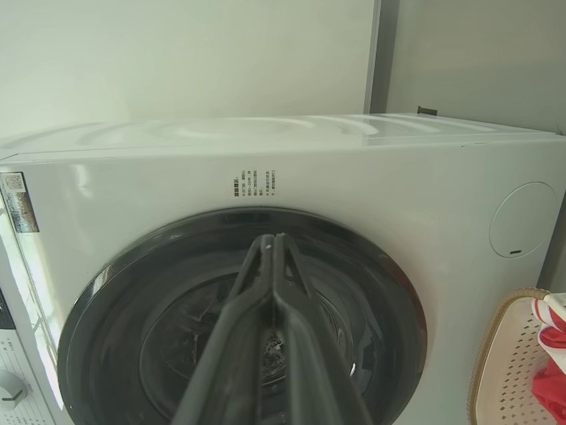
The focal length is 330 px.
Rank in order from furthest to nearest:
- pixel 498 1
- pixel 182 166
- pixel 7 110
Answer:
pixel 7 110
pixel 498 1
pixel 182 166

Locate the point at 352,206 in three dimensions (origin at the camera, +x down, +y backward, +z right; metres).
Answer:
(-0.008, -0.409, 0.086)

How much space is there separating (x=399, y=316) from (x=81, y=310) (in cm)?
40.1

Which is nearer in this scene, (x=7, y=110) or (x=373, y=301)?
(x=373, y=301)

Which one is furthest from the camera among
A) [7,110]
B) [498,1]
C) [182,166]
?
[7,110]

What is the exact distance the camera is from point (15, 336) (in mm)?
425

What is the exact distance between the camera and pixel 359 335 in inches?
17.65

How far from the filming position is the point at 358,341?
45.1 centimetres

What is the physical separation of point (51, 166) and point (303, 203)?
27.8cm

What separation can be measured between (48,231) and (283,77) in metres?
0.739

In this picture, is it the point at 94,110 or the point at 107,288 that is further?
the point at 94,110

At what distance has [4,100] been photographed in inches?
32.97

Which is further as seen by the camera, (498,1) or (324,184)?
(498,1)

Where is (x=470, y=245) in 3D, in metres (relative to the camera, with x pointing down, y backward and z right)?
(0.045, -0.446, 0.259)

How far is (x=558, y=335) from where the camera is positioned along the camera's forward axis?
1.178ft

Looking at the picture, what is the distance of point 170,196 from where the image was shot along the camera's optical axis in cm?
37.8

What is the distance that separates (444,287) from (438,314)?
0.045 m

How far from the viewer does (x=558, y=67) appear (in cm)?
48.0

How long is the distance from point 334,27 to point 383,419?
92.4 centimetres

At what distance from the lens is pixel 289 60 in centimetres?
92.5

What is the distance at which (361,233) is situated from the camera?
0.420 m

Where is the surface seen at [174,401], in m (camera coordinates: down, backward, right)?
(0.293, -0.488, -0.169)

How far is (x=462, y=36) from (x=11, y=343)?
0.962m
